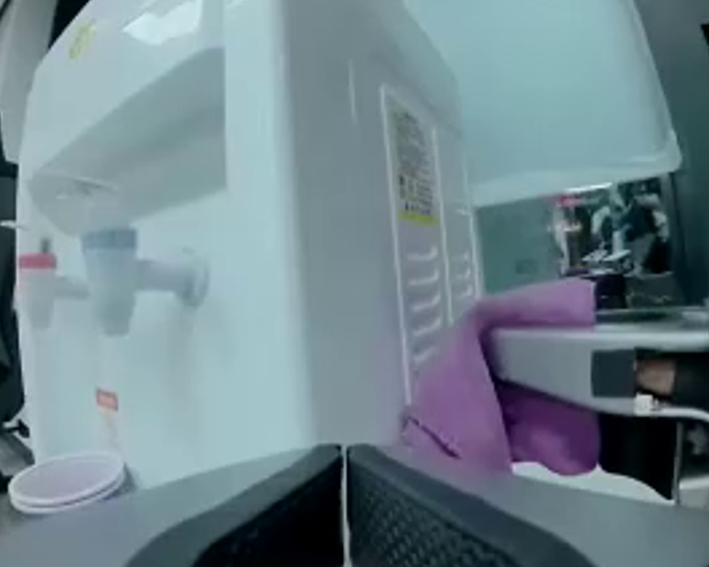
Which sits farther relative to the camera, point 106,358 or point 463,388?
point 106,358

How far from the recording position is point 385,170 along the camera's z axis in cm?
19.3

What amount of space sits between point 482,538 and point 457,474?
0.027 metres

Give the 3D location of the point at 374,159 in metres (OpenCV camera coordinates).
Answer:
(0.010, -0.058, 0.184)

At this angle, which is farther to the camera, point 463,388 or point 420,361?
point 420,361

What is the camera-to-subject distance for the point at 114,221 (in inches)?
6.01

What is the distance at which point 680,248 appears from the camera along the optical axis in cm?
61.2

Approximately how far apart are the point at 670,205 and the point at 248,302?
0.783 metres

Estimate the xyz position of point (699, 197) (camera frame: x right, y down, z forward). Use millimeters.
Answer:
(532, -122, 510)

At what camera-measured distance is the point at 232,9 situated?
5.28 inches

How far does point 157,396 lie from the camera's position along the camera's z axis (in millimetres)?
215

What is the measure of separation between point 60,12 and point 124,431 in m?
2.740

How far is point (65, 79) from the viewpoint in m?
0.208

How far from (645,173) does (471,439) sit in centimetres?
66.2

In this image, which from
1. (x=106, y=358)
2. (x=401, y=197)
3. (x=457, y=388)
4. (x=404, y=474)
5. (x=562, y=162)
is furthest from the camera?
(x=562, y=162)

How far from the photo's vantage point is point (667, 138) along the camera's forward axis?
1.834 ft

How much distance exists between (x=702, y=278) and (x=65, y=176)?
0.822 m

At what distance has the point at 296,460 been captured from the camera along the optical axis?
0.101 meters

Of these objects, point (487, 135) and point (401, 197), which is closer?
point (401, 197)

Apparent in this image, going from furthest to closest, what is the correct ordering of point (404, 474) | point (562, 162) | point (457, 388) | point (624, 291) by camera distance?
point (562, 162) > point (624, 291) > point (457, 388) > point (404, 474)

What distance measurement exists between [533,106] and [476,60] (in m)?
0.156

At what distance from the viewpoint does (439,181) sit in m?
0.266

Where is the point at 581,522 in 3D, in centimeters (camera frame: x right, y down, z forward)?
(4.3, 4.6, 6.6)
